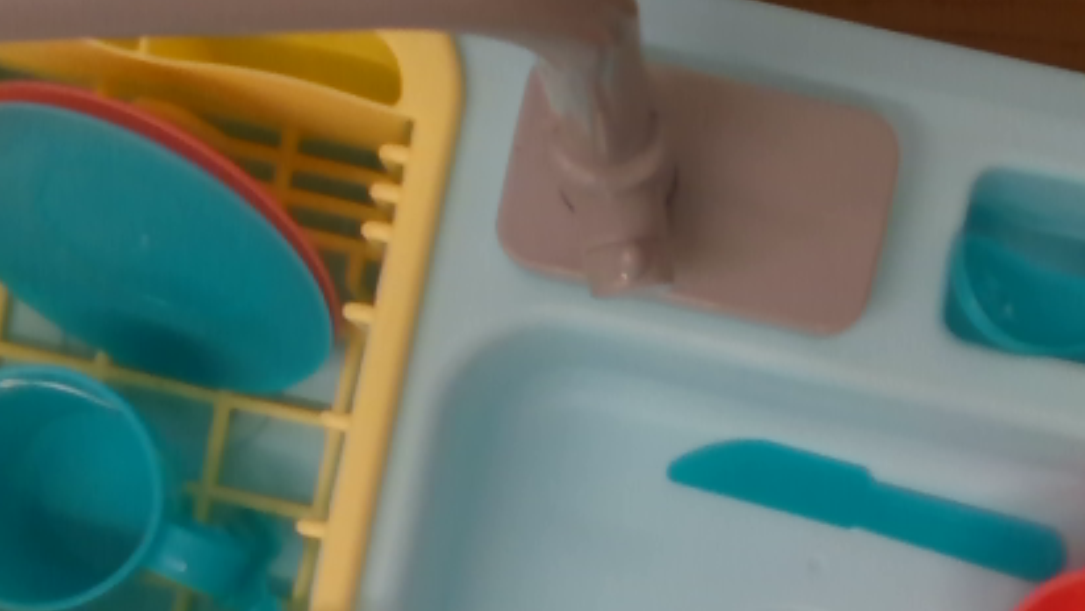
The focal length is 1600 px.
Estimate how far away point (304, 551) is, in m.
0.418
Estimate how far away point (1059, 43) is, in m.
0.470
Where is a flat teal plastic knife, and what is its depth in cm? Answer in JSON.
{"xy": [862, 506], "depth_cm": 42.8}
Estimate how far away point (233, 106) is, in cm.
39.0
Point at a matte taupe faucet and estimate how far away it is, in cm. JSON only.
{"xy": [567, 56], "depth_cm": 24.2}
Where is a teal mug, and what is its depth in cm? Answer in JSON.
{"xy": [40, 491], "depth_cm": 42.3}
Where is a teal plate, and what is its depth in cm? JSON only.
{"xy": [119, 243], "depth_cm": 38.9}
